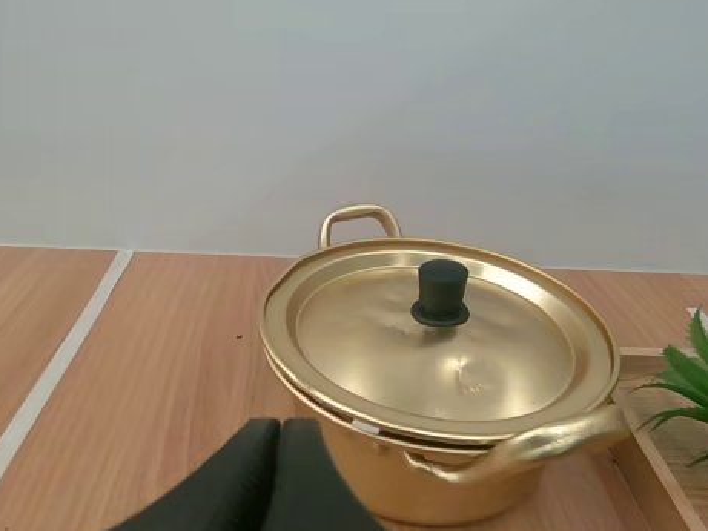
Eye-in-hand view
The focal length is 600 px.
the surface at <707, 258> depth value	511 millimetres
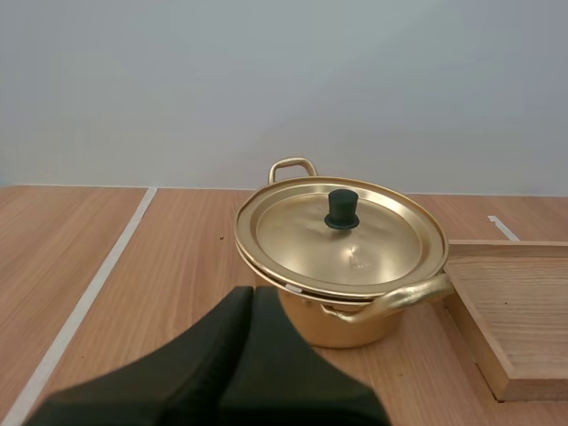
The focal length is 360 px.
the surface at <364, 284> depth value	234 millimetres
